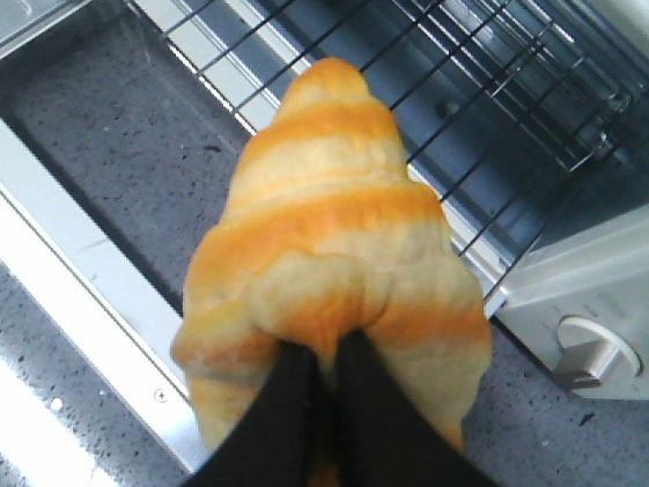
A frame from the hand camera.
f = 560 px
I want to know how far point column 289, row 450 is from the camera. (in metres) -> Approx. 0.075 m
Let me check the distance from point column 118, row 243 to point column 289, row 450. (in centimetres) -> Approx. 24.6 cm
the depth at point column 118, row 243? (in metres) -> Approx. 0.297 m
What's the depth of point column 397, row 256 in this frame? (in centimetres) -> Approx. 11.9 cm
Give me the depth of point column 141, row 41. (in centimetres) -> Approx. 33.0 cm
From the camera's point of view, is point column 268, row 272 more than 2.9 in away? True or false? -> True
